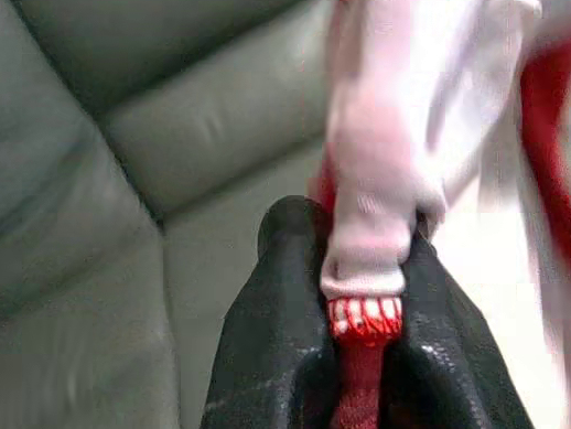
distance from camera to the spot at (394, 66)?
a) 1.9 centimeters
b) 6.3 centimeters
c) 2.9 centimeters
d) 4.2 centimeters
b
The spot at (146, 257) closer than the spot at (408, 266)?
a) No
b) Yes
a
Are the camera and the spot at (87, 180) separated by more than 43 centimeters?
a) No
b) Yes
b
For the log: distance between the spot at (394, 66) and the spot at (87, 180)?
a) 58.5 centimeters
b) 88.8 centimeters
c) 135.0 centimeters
b
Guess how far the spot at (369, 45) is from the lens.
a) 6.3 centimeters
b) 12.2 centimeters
a
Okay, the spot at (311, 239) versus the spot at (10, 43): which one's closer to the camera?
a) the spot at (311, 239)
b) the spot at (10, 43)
a
